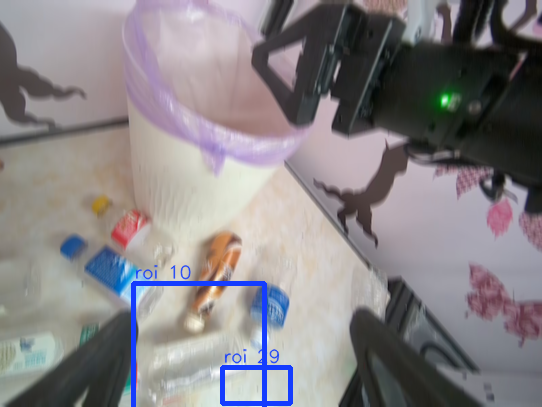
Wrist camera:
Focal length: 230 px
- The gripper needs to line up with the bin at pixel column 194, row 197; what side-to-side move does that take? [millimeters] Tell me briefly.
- For the bin at pixel column 194, row 197: 61 mm left.
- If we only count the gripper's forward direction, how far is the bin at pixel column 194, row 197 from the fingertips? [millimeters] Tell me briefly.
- 217 mm ahead.
